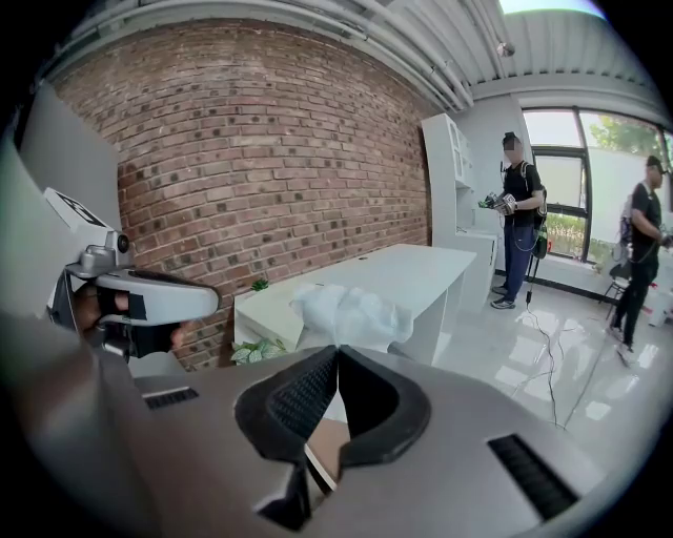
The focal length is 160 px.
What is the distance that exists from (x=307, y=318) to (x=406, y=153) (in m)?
1.634

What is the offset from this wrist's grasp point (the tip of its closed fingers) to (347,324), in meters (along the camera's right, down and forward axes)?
(0.014, -0.011, 0.009)

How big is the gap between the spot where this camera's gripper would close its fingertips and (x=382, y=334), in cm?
4.3

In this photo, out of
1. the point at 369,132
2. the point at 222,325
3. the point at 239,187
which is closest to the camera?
the point at 239,187

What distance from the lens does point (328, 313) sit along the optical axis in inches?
4.73

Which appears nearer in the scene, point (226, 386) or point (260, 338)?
point (226, 386)

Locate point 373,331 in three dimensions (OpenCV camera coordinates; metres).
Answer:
(0.027, 0.049, 0.116)

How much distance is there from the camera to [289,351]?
0.309 meters

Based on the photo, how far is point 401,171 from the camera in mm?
1181

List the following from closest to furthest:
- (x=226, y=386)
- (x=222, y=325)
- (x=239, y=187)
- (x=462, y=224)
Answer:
(x=226, y=386) < (x=239, y=187) < (x=222, y=325) < (x=462, y=224)

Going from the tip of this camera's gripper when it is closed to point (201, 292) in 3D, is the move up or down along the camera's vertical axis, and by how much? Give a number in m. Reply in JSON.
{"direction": "up", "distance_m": 0.032}

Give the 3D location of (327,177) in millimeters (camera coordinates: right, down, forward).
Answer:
(-63, -516, 832)

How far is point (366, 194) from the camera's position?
3.328 feet

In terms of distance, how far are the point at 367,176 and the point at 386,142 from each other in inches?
15.87

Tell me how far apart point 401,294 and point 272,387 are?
0.536m

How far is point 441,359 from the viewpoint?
96.1 cm

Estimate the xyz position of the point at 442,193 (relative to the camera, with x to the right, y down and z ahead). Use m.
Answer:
(1.001, -0.716, 1.302)

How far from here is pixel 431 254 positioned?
35.51 inches

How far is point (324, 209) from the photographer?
2.836 ft

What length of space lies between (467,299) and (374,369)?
6.104ft

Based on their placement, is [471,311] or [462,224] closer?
[471,311]

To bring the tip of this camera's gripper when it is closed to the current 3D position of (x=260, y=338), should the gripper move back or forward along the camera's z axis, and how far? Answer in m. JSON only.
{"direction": "forward", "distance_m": 0.273}

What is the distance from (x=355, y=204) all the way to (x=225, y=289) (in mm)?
882

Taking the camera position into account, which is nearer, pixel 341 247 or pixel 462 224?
pixel 341 247

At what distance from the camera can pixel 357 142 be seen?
88.9 cm

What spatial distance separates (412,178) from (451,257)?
3.001 feet

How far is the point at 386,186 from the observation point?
111.1cm
